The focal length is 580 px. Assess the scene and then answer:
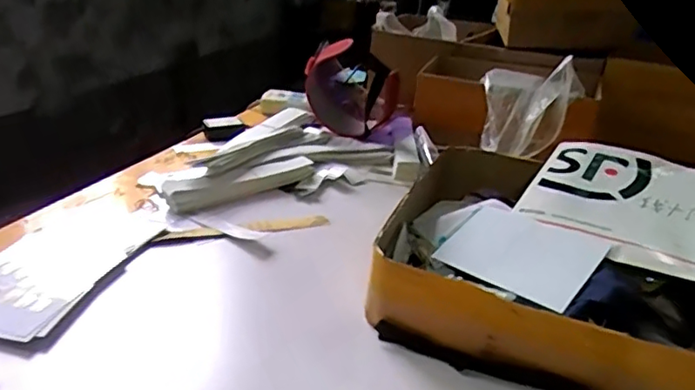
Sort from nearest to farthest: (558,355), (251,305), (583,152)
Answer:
1. (558,355)
2. (251,305)
3. (583,152)

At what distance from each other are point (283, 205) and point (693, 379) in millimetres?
545

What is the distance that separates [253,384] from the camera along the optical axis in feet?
2.17

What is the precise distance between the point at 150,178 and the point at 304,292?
34.5cm

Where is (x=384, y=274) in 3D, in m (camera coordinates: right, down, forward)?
(0.037, 0.080, 0.588)

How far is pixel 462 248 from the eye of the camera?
70.3cm

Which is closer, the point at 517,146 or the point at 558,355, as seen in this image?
the point at 558,355

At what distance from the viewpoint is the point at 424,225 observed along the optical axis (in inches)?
29.51

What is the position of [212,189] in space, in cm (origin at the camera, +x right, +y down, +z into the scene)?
(-19.5, -0.8, 84.6)

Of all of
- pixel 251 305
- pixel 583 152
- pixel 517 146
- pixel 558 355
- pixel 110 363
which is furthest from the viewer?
pixel 517 146

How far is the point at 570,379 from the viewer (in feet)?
1.81

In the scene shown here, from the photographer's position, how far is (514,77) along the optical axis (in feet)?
3.32

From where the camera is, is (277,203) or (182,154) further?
(182,154)

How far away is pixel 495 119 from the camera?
0.98 metres

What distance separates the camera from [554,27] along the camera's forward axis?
3.703ft

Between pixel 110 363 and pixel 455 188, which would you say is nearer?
pixel 110 363

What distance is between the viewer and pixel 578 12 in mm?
1131

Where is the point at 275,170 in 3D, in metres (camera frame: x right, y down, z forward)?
(-0.112, -0.039, 0.905)

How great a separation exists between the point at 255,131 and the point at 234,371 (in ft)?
1.51

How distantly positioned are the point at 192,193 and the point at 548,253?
0.48 meters

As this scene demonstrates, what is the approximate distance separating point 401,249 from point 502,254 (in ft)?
0.39

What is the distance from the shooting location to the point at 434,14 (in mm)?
1274

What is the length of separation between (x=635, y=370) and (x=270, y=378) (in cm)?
37.6
